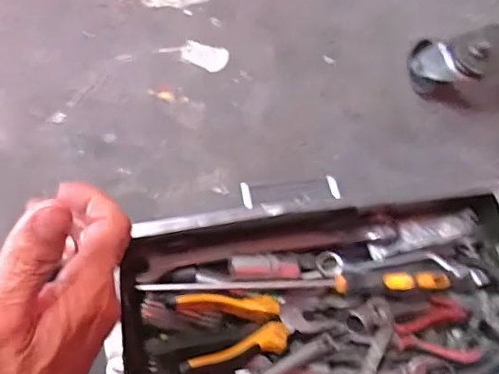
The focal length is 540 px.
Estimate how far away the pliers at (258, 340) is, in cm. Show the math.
Edges: (175, 309), (280, 309)
Physical size parallel to the image plane: about 9.6 cm
Apparent size = 280 - 175 = 105 px
Depth = focal length * physical size / apparent size = 540 * 9.6 / 105 = 49.4 cm
